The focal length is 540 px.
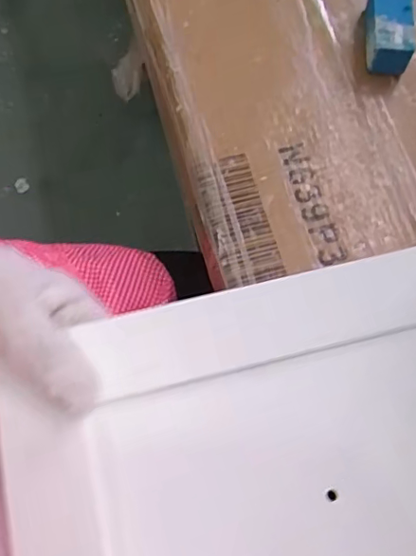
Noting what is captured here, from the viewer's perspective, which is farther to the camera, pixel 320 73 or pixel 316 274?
pixel 320 73

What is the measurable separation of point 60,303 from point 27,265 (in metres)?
0.025

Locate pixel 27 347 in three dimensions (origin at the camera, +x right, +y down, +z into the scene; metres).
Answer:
(-0.083, 0.032, 0.250)

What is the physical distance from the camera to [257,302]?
279mm

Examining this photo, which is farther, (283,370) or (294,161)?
(294,161)

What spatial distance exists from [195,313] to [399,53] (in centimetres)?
20.2

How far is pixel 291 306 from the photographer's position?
0.278 meters

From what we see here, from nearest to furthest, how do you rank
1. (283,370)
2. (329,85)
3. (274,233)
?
(283,370), (274,233), (329,85)

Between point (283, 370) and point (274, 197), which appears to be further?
point (274, 197)

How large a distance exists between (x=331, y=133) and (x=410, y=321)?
0.125m

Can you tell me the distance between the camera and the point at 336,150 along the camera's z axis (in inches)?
12.70

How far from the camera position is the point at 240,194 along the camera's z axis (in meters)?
0.311

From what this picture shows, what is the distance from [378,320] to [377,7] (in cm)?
19.4

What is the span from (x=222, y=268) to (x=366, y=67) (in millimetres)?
162

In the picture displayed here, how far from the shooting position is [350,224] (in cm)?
30.8

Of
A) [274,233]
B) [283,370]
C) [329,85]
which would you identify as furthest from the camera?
[329,85]

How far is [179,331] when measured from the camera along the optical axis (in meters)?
0.272

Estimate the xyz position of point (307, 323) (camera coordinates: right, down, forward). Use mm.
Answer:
(51, 23, 276)

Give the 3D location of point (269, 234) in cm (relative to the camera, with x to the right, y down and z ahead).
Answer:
(3.5, -2.4, 30.3)

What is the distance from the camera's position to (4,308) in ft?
0.827

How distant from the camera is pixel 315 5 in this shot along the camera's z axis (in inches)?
13.92

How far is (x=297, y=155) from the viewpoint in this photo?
0.319 meters
